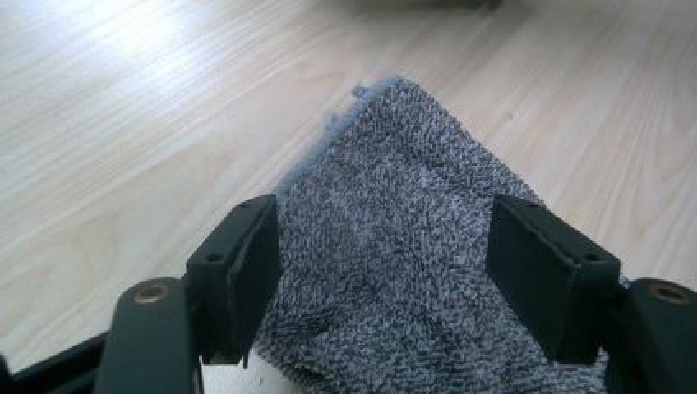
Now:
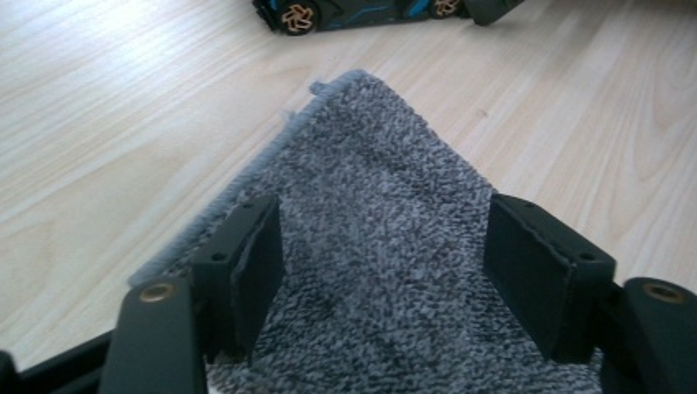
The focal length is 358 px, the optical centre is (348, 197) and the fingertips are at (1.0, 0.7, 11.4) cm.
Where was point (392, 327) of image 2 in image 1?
[438, 307]
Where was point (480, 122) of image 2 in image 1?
[506, 124]
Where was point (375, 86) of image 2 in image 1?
[413, 89]
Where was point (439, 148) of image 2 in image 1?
[474, 147]
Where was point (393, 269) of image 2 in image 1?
[437, 255]
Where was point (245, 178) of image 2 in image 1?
[297, 173]
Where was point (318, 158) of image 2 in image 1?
[361, 156]
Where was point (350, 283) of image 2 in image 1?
[395, 269]
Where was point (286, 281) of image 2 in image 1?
[335, 268]
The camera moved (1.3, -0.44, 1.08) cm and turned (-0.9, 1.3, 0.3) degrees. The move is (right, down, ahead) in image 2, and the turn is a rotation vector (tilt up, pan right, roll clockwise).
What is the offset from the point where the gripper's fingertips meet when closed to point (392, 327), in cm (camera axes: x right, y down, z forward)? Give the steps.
Same point in image 1: (438, 307)
Lens distortion: small
Corrected for the turn = (438, 307) rotated by (0.9, -1.3, -0.3) degrees = (430, 300)
Shift in x = 430 − 392 = 38 px
Pixels from centre = 430 − 348 = 82 px
Depth = (focal length × move right − pixels from centre × move ahead) / shift = (358 × 1.3 − 82 × 1.08) / 38 = (465.4 − 88.56) / 38 = 376.84 / 38 = 9.9 cm
Right of the camera = (x − centre x) × depth / focal length = (392 − 348) × 9.9 / 358 = 1.2 cm
Down from the camera = (y − centre y) × depth / focal length = (327 − 197) × 9.9 / 358 = 3.6 cm
Offset = (right, down, depth) − fingertips = (1.2, 3.6, 9.9) − (1.0, 0.7, 11.4) = (0.2, 2.9, -1.5) cm
Is that point where the fingertips would close? no
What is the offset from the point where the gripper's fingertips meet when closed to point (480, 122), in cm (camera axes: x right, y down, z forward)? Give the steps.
Same point in image 1: (506, 124)
Lens distortion: small
Corrected for the turn = (506, 124) rotated by (0.9, -1.3, -0.3) degrees = (497, 118)
Shift in x = 497 − 480 = 17 px
Pixels from centre = 497 − 348 = 149 px
Depth = (focal length × move right − pixels from centre × move ahead) / shift = (358 × 1.3 − 149 × 1.08) / 17 = (465.4 − 160.92) / 17 = 304.48 / 17 = 17.9 cm
Right of the camera = (x − centre x) × depth / focal length = (480 − 348) × 17.9 / 358 = 6.6 cm
Down from the camera = (y − centre y) × depth / focal length = (122 − 197) × 17.9 / 358 = -3.8 cm
Offset = (right, down, depth) − fingertips = (6.6, -3.8, 17.9) − (1.0, 0.7, 11.4) = (5.6, -4.5, 6.5) cm
Is that point where the fingertips would close? no
